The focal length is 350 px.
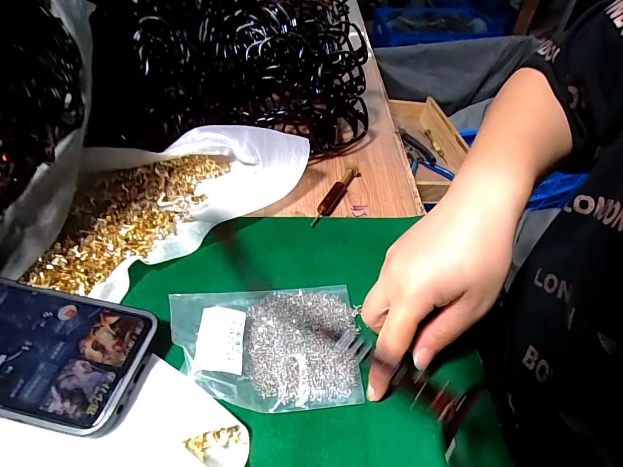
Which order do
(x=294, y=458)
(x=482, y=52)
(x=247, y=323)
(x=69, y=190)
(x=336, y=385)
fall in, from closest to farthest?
(x=294, y=458) < (x=336, y=385) < (x=247, y=323) < (x=69, y=190) < (x=482, y=52)

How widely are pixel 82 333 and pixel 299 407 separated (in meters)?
0.156

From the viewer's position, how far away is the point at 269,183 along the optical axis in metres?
0.403

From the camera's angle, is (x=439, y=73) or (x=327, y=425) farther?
(x=439, y=73)

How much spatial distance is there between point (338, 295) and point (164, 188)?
222 millimetres

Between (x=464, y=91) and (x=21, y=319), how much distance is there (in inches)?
50.27

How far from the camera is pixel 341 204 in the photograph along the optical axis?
0.371m

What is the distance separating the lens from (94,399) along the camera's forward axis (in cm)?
23.4

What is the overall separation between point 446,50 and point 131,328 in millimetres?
1170

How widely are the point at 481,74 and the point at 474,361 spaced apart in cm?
117.6

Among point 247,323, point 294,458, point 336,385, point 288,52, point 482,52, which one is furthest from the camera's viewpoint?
point 482,52

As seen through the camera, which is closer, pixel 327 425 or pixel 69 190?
pixel 327 425

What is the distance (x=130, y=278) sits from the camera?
30.5cm

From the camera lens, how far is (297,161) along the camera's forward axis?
1.222 feet

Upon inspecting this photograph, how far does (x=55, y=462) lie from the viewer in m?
0.231

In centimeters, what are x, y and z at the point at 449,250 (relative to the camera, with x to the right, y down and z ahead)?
(8.5, 1.1, 21.0)

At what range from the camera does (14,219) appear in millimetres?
296

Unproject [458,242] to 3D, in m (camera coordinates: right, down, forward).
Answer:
(0.091, 0.005, 0.211)

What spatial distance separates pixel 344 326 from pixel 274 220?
0.136 meters

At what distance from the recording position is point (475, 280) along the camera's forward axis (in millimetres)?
201

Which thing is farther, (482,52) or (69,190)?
(482,52)

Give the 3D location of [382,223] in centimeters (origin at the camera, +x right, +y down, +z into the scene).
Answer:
(7.2, -1.0, 34.9)

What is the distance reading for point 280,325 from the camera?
27.1 centimetres
